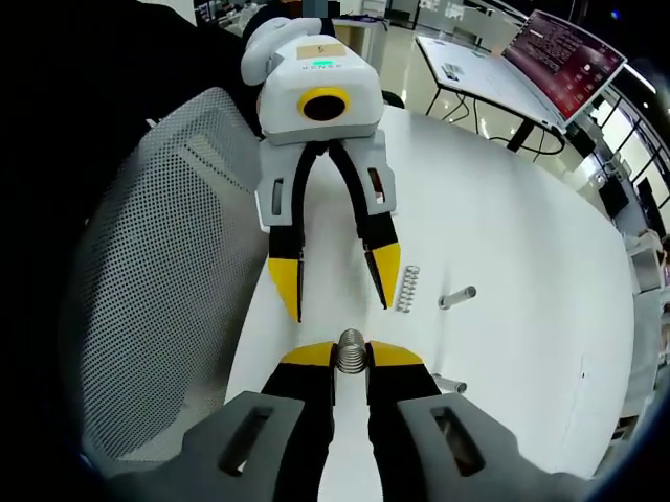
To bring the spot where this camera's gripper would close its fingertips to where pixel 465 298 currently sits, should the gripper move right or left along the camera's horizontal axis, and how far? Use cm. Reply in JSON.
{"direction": "right", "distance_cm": 10.9}

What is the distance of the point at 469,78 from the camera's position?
21.6 centimetres

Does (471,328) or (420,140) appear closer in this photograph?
(471,328)

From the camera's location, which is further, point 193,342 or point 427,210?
point 427,210

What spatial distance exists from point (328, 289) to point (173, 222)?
0.553 ft

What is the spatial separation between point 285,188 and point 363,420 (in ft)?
0.724

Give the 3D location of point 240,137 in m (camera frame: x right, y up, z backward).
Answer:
(-0.108, 0.116, -0.195)

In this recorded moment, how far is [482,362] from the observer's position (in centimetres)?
19.5

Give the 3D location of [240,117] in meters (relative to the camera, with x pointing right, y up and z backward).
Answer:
(-0.105, 0.132, -0.180)

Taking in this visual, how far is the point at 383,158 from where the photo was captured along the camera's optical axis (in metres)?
0.144

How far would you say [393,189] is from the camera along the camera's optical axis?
147mm

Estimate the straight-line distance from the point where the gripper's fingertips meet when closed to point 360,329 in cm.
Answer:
9.0

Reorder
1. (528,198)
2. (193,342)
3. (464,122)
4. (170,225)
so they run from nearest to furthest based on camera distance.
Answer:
(170,225), (193,342), (528,198), (464,122)

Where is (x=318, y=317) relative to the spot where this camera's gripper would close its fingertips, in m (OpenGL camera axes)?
(-0.029, -0.009, -0.090)

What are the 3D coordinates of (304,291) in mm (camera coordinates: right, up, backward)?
(-41, -45, -226)

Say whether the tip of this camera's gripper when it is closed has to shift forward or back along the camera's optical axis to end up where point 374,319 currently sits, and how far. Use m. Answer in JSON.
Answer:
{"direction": "forward", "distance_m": 0.091}

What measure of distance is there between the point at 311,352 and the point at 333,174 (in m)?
0.251

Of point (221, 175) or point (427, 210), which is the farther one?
point (427, 210)

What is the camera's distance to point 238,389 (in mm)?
176

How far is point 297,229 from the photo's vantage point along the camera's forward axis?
5.82 inches

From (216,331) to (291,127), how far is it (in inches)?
8.83

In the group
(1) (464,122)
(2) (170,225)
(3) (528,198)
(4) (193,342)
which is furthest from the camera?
(1) (464,122)

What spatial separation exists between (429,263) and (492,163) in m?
0.278

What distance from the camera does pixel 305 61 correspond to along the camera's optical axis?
8.1cm

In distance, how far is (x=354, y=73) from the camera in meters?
0.079

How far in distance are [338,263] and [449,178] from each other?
22.2 cm

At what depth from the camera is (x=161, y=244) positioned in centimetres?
14.5
